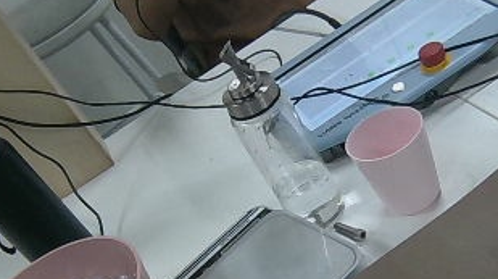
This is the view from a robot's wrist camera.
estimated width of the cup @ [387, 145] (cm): 6.3
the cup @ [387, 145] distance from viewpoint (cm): 69.8
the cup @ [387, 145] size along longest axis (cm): 9.9
